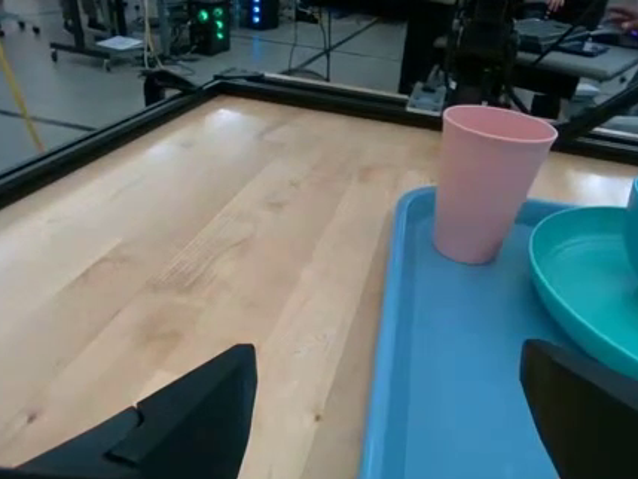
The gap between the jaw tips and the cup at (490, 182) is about 280 millimetres.
